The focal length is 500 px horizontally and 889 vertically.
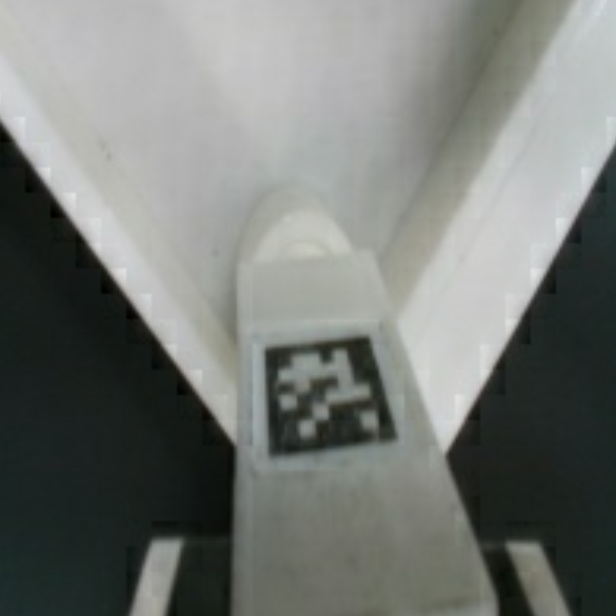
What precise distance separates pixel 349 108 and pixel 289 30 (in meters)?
0.022

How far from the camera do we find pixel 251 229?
0.452ft

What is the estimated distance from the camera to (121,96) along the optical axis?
13.4 cm

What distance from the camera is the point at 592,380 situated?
181 mm

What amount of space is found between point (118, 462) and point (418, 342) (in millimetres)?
91

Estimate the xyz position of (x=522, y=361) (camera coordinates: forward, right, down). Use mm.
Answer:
(173, 74, 10)

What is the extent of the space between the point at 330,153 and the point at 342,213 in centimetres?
1.1

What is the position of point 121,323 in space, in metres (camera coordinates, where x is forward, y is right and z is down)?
(0.145, -0.054, 0.003)

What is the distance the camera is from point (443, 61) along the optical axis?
151 millimetres

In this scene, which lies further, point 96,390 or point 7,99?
point 96,390

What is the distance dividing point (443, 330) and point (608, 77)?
57mm

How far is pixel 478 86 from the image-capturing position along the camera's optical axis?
6.04 inches

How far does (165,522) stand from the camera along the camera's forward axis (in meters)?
0.157

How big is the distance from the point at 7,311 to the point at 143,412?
0.129 feet

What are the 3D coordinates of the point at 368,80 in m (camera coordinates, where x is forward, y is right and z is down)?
(0.147, 0.018, -0.038)

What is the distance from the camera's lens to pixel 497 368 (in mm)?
172

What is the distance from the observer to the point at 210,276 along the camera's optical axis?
146 millimetres

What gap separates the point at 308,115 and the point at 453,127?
0.046 m

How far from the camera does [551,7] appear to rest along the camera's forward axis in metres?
0.141

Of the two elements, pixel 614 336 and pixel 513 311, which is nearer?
pixel 513 311

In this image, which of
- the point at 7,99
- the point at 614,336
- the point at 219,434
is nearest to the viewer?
the point at 7,99

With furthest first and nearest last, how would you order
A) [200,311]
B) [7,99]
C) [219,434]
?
[219,434]
[200,311]
[7,99]

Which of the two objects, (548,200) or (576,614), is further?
(576,614)
